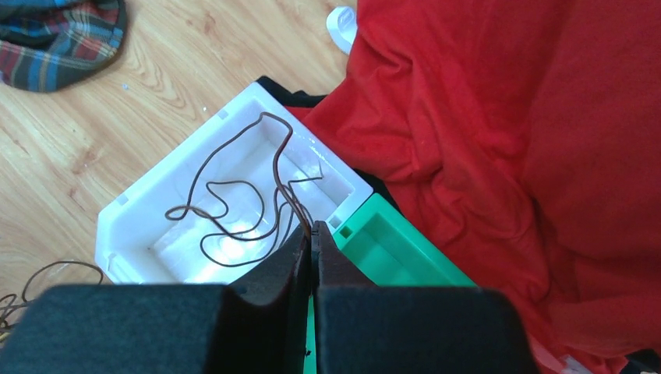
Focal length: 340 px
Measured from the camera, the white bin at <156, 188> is 0.231 m away.
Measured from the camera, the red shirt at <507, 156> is 0.284 m away.
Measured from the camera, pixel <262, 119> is 0.265 m away.
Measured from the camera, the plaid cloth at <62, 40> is 0.319 m away.
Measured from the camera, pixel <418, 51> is 0.267 m away.
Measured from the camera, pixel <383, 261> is 0.294 m away.
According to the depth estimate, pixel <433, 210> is 0.296 m from the camera.
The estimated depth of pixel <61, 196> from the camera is 0.299 m.
